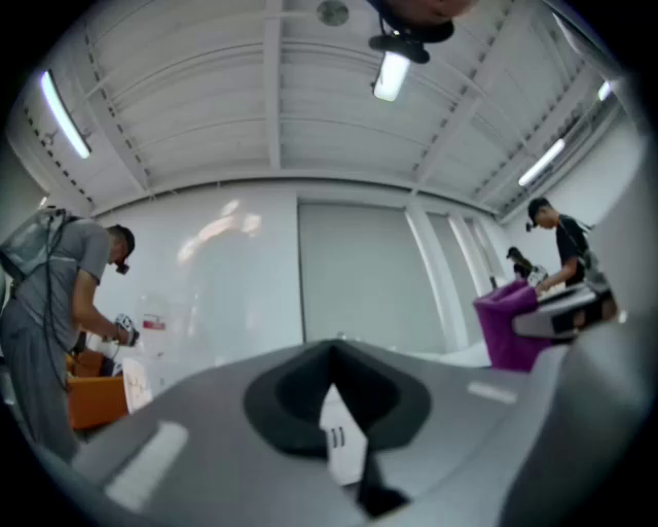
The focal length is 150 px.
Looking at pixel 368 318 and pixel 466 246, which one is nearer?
pixel 368 318

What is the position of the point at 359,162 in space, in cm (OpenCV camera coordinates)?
(35.5, -128.9, 173.7)

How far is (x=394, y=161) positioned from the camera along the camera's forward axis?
1.75m

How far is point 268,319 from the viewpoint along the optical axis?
111.0 cm

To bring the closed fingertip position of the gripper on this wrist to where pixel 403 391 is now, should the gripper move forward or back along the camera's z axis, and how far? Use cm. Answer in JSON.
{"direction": "back", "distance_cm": 5.7}

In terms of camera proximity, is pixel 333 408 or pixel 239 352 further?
pixel 239 352

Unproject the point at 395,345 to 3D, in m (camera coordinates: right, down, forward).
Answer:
(0.625, 0.794, 1.347)

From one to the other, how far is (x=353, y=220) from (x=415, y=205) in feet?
3.43

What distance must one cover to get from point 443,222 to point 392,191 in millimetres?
1177

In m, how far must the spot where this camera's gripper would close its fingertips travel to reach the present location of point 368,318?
1.43

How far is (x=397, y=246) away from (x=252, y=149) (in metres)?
2.04

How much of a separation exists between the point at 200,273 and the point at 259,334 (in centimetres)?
75.7

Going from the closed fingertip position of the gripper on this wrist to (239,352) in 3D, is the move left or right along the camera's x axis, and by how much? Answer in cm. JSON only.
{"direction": "left", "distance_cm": 69.6}

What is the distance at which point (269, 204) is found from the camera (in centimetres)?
154.6

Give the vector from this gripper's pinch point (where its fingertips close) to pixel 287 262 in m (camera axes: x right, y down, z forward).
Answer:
(-0.391, -0.062, 1.214)

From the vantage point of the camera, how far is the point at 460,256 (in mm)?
2076

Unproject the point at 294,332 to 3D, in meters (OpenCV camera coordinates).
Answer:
(-0.279, 0.526, 1.107)

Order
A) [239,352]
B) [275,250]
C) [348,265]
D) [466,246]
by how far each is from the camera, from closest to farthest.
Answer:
[239,352] → [275,250] → [348,265] → [466,246]

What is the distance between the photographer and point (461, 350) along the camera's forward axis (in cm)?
128.8

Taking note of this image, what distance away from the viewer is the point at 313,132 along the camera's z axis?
133.6cm

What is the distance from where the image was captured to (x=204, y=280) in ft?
3.65

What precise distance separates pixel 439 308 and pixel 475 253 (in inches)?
51.46

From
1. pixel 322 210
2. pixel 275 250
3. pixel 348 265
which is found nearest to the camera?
pixel 275 250

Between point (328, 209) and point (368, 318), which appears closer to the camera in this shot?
point (368, 318)

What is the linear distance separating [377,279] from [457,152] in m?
2.17

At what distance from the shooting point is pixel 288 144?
4.665 ft

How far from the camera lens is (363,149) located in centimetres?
158.4
